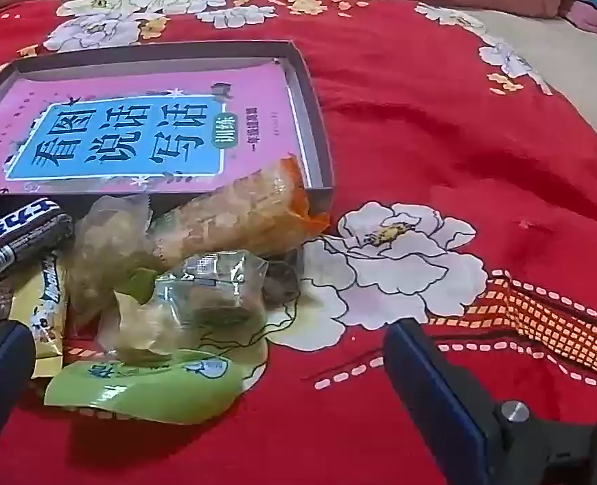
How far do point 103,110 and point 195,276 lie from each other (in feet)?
0.77

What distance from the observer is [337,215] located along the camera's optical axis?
10.42 inches

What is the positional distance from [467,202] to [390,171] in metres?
0.06

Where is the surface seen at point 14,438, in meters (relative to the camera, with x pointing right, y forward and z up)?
(-0.121, 0.144, -0.094)

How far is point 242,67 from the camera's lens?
38.7 cm

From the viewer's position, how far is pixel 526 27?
28.42 inches

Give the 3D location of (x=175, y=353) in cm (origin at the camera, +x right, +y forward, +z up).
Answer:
(-5.2, 17.4, -4.9)

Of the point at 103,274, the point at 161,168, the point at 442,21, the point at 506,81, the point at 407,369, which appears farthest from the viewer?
the point at 442,21

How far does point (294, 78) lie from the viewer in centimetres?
36.6

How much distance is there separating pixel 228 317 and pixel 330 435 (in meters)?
0.07

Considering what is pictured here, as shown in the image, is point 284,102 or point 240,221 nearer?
point 240,221

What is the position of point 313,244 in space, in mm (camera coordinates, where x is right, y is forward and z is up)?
(8, 241, -1)

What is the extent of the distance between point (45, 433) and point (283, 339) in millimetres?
119

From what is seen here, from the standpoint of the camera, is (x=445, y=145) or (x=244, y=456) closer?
(x=244, y=456)

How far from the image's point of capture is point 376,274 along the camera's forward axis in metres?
0.22

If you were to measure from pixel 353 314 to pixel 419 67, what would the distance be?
0.999 feet

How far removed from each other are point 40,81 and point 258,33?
0.816 feet

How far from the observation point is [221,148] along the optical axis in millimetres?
302

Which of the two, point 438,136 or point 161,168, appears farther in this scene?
point 438,136

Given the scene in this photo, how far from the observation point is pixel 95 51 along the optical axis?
36.1cm

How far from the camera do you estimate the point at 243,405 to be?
0.17 m

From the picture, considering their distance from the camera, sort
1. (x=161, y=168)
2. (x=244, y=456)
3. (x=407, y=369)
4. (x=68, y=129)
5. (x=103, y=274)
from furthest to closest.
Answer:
1. (x=68, y=129)
2. (x=161, y=168)
3. (x=103, y=274)
4. (x=244, y=456)
5. (x=407, y=369)

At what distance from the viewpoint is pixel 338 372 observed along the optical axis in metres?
0.18
